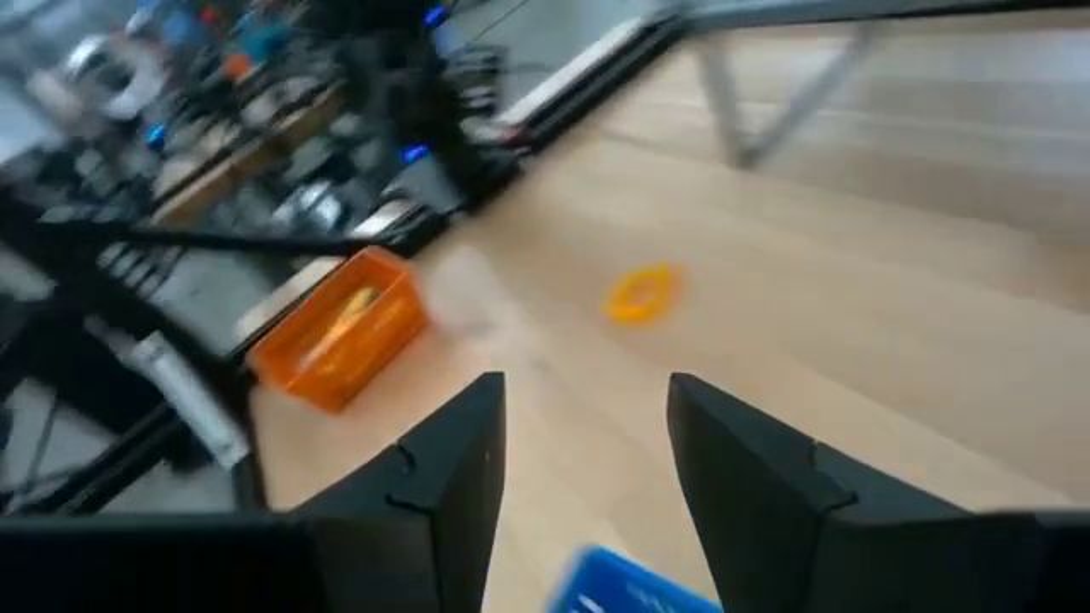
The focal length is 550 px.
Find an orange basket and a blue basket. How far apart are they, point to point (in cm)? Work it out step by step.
Orange basket: at (358, 320), depth ≈ 47.8 cm
Blue basket: at (610, 586), depth ≈ 23.4 cm
Offset across the image ≈ 21.6 cm
Depth offset = 47.8 − 23.4 = 24.4 cm
Total distance = √(offset across the image² + depth offset²) = √(21.6² + 24.4²) = 32.6 cm
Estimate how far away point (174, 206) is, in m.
1.525
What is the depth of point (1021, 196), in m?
0.326
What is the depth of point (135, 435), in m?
0.582
